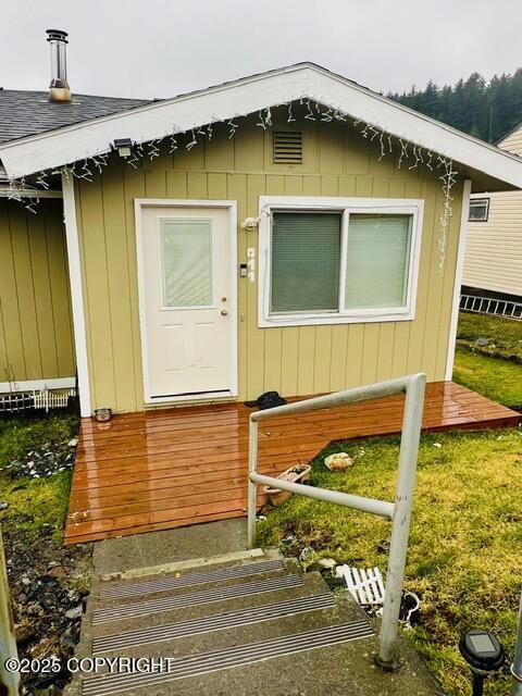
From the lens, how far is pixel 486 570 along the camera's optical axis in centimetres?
262

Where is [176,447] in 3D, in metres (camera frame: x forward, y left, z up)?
(4.24, 0.75, -0.88)

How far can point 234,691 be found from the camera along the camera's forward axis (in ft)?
4.67

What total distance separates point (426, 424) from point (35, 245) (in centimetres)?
452

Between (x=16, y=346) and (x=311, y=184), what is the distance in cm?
371

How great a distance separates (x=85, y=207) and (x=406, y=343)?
3713mm

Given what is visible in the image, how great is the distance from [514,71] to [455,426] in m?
39.3

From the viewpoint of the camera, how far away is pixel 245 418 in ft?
16.0

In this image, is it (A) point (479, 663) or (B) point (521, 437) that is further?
(B) point (521, 437)

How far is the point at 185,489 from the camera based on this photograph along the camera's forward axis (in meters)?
3.58

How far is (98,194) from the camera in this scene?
4391mm

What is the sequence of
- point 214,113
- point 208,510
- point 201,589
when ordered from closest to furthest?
point 201,589
point 208,510
point 214,113

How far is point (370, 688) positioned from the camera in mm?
1395

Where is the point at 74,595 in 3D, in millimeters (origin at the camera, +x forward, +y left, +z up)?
(2572, 1001, -1328)

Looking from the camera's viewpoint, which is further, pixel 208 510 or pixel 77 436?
pixel 77 436

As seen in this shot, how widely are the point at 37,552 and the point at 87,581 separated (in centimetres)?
49

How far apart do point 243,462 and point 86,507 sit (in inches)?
49.4

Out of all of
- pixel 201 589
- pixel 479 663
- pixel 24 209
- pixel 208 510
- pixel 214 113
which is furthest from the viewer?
pixel 24 209

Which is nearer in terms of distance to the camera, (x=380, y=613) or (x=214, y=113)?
(x=380, y=613)

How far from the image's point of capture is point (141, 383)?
16.1 ft

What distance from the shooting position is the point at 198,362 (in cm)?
504

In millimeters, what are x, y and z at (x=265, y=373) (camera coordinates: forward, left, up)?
(5227, -53, -279)

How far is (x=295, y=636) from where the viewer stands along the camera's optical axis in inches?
65.5
